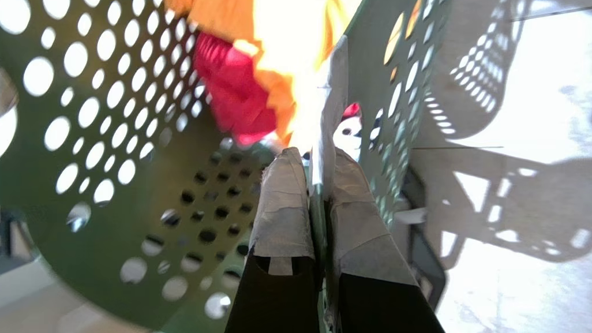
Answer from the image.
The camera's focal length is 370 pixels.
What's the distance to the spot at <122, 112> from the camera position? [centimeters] 23.6 centimeters
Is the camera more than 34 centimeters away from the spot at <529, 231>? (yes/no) yes
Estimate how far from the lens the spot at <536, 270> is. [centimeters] 69.7 centimeters
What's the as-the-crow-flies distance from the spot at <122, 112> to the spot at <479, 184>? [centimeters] 63.9 centimeters
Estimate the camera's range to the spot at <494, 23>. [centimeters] 59.4 centimeters
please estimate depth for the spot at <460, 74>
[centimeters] 64.0 centimeters
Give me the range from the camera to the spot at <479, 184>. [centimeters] 69.0 centimeters
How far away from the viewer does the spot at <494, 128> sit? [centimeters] 64.7 centimeters
